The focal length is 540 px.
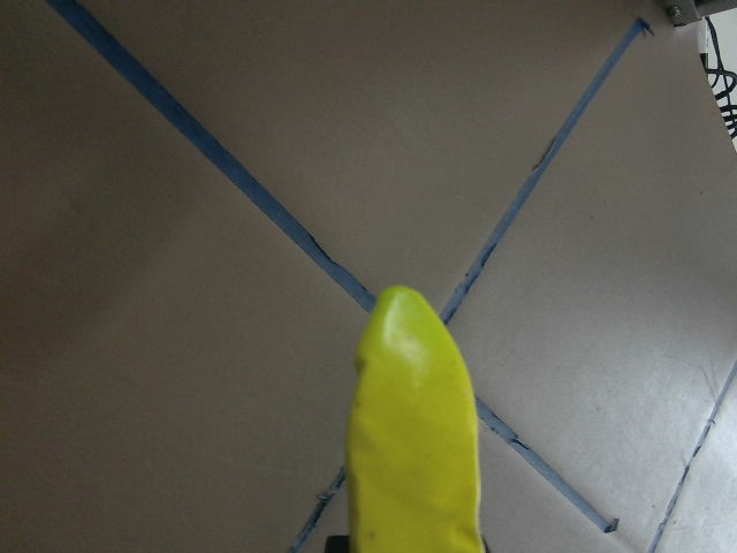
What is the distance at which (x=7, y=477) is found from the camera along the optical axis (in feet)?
0.774

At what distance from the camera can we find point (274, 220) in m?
0.290

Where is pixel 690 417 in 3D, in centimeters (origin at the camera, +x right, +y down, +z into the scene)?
(34.1, 14.7, 56.7)

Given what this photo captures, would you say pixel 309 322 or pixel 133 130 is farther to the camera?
pixel 309 322

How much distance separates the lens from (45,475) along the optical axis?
0.244 meters

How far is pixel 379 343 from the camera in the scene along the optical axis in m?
0.144

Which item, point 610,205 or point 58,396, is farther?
point 610,205

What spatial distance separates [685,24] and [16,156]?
1.692ft

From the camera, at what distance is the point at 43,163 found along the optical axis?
0.230 meters

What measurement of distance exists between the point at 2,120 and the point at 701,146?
1.854ft

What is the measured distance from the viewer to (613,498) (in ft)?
1.650

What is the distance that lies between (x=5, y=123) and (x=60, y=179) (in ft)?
0.096

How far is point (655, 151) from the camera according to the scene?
0.478m

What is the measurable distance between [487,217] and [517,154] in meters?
0.052

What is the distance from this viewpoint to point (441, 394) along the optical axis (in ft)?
0.449

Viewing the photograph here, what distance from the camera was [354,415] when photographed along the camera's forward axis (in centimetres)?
13.9

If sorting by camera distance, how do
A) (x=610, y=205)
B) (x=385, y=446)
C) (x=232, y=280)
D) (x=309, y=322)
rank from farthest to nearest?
(x=610, y=205) > (x=309, y=322) > (x=232, y=280) > (x=385, y=446)

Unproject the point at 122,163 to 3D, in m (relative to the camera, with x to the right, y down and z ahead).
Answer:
(-0.114, -0.054, 0.247)

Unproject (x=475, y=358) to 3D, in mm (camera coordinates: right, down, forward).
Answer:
(76, 57, 385)

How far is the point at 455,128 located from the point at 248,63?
142 mm

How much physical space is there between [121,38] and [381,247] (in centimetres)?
17.3

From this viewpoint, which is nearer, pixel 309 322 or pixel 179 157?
pixel 179 157

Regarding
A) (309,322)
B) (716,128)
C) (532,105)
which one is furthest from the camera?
(716,128)
